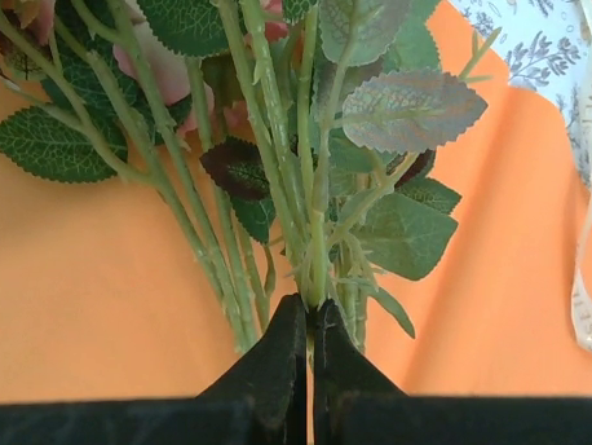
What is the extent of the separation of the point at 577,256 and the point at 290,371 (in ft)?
1.14

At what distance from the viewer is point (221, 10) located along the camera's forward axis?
5.06 inches

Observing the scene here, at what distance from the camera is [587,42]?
1.274ft

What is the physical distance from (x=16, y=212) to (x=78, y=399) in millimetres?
64

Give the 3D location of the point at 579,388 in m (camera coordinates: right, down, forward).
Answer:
(0.214, 0.125, 0.369)

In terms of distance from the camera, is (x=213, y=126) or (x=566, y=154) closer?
(x=213, y=126)

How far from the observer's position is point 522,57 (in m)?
0.34

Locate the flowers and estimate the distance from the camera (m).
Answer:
[409,110], 0.126 m

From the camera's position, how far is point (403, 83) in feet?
0.41

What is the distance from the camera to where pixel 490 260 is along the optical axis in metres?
0.31

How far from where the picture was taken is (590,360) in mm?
380

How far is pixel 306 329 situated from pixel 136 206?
0.09 meters

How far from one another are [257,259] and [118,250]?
50mm

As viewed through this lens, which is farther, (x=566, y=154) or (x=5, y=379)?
(x=566, y=154)

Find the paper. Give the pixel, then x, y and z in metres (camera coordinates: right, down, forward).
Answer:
(53, 311), at (-0.080, 0.029, 0.166)

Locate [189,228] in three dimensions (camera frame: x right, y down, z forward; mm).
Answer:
(-37, 2, 178)

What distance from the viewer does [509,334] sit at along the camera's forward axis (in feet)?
1.04

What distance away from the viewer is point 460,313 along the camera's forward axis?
0.945ft
